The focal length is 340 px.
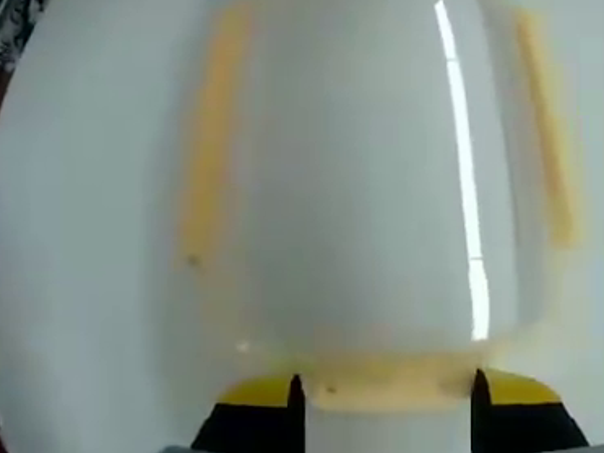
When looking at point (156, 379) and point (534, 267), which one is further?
point (156, 379)

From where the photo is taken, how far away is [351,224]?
13.4cm

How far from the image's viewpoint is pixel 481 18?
135 millimetres

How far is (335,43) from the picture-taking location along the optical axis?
149 mm

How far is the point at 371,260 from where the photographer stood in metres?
0.130

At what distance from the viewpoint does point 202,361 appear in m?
0.140

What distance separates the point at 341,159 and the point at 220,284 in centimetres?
7.3

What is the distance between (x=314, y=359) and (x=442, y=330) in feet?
0.170

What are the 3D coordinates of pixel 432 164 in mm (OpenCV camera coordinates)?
(52, -25, 130)

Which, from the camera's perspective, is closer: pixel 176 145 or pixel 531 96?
pixel 531 96

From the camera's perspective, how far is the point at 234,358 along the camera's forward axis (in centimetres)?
13.7

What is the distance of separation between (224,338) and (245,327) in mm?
12

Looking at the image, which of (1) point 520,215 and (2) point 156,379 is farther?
(2) point 156,379

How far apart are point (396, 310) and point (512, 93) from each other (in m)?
0.110

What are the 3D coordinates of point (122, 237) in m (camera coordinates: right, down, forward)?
(-0.093, 0.006, 0.159)

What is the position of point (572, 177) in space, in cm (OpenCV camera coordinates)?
(11.6, -2.2, 11.4)

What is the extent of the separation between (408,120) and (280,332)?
0.102m

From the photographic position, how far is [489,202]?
0.122 m

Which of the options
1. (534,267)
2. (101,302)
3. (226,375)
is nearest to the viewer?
(534,267)

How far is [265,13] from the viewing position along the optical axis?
16.2 cm

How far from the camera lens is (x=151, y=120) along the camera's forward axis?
0.166 m

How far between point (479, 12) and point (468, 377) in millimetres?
177

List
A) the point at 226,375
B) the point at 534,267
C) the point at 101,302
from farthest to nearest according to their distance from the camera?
the point at 101,302
the point at 226,375
the point at 534,267
